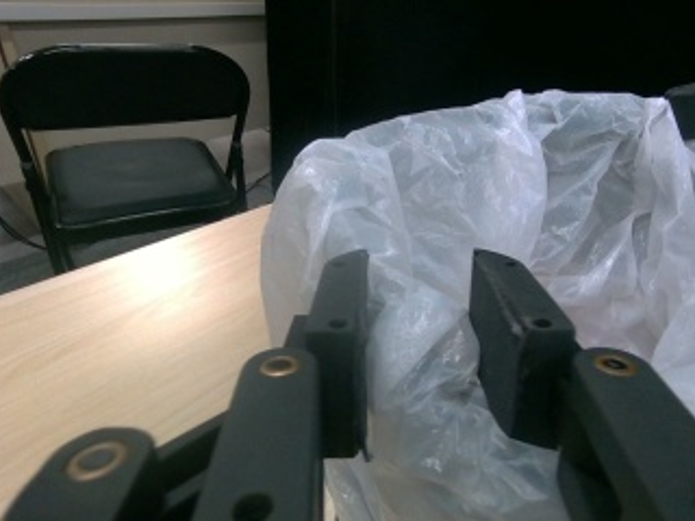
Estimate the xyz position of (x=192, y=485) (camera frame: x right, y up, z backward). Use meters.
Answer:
(-0.021, -0.030, -0.064)

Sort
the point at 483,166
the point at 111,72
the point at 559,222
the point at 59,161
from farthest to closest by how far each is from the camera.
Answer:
the point at 59,161, the point at 111,72, the point at 559,222, the point at 483,166

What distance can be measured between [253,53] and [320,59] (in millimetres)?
329

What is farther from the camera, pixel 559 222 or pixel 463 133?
pixel 559 222

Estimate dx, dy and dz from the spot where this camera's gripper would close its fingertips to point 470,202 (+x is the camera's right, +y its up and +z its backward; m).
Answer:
(0.025, 0.027, -0.045)

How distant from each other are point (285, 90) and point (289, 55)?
4.48 inches

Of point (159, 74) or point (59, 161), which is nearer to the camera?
point (159, 74)

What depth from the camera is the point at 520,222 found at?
0.15 m

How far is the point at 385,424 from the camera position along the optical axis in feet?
0.30

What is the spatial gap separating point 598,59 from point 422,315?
1.29 metres

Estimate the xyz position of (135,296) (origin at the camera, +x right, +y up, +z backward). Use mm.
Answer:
(-218, -37, -501)

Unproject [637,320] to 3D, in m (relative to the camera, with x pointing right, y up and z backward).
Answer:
(0.127, -0.026, -0.197)

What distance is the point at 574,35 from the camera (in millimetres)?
1145

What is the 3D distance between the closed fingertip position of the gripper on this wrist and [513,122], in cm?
9.3

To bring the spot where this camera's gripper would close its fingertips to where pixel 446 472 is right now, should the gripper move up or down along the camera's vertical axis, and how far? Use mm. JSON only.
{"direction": "down", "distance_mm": 33}

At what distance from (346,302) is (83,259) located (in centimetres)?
159.5

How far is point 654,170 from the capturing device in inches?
7.34

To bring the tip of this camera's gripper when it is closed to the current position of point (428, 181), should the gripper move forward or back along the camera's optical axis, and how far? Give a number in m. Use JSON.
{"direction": "forward", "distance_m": 0.048}

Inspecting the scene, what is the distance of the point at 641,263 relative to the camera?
0.641 feet

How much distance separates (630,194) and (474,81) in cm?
133.3

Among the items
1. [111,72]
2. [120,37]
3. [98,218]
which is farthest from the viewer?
[120,37]

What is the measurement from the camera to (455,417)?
0.09 m

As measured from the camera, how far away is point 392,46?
1.56 meters

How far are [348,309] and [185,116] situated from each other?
101.8cm

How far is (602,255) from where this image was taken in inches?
7.84

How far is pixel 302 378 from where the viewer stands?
0.222ft

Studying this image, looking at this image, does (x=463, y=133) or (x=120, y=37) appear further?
(x=120, y=37)
